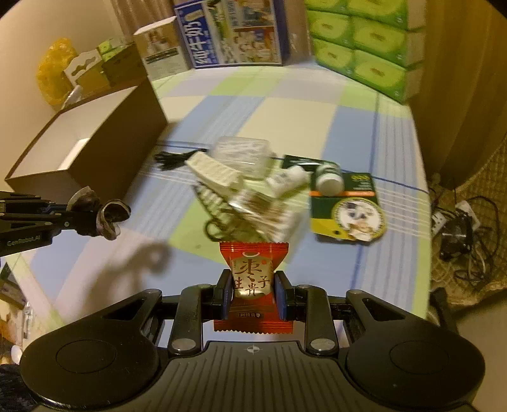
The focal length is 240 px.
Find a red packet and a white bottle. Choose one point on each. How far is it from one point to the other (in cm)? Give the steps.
Red packet: at (252, 263), depth ≈ 13.9 cm
White bottle: at (285, 181), depth ≈ 28.8 cm
Difference in the image plane ≈ 8.4 cm
Depth difference = 28.8 - 13.9 = 14.9 cm
Total distance = √(difference in the image plane² + depth difference²) = √(8.4² + 14.9²) = 17.1 cm
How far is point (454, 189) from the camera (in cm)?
60.6
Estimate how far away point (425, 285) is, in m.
0.207
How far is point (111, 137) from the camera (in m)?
0.300
